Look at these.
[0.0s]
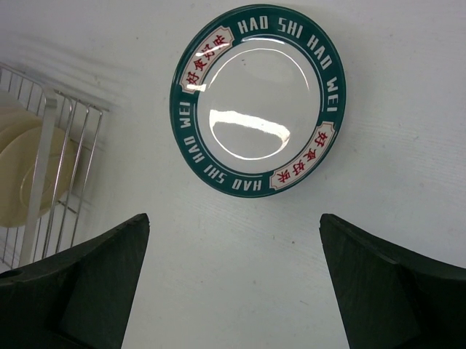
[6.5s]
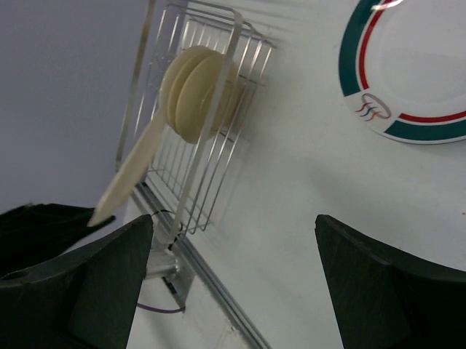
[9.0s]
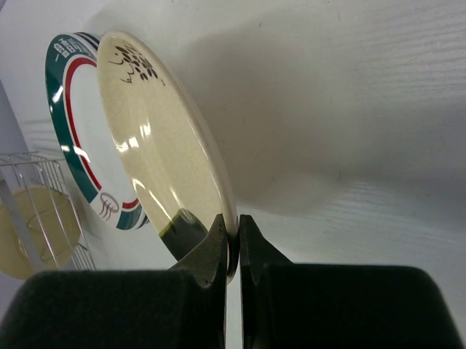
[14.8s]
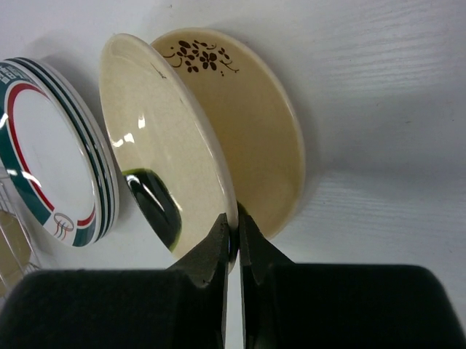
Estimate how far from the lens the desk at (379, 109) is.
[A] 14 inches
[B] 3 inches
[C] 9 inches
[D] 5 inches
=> D
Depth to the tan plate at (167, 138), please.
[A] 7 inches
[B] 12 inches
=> A
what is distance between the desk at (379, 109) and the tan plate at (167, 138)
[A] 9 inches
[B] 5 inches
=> B
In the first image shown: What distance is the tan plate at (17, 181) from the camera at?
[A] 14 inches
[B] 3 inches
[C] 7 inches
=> A
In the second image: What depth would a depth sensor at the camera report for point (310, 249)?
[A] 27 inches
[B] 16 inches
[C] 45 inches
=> B
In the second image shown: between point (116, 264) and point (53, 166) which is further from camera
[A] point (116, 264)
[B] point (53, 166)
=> B
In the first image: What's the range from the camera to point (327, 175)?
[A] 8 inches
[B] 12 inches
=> B
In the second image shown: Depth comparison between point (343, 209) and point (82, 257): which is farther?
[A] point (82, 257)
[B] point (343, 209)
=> B
